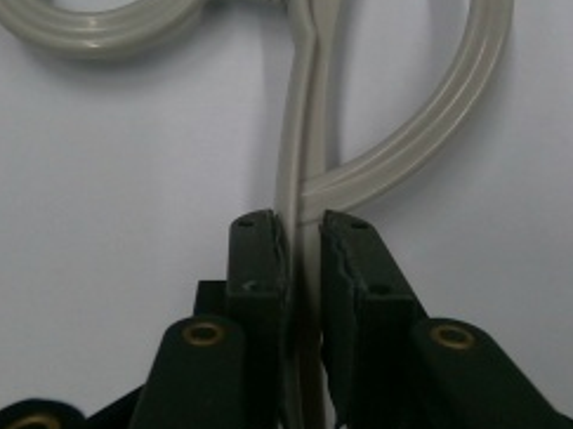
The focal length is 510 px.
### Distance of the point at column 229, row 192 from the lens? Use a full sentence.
From where the picture was taken, the point at column 229, row 192 is about 125 millimeters away.

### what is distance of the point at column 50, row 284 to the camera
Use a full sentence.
The distance between the lens and the point at column 50, row 284 is 115 millimeters.

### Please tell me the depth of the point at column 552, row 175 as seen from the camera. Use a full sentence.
The distance from the camera to the point at column 552, row 175 is 133 millimeters.

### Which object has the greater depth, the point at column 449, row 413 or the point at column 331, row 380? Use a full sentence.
Between the point at column 449, row 413 and the point at column 331, row 380, the object deeper in the scene is the point at column 331, row 380.

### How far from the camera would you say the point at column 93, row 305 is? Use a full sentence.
The range from the camera to the point at column 93, row 305 is 115 millimeters.

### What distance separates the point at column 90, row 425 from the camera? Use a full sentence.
Looking through the camera, the point at column 90, row 425 is about 56 millimeters away.

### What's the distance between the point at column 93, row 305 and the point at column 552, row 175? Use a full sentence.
A string stretched from the point at column 93, row 305 to the point at column 552, row 175 would measure 117 millimeters.

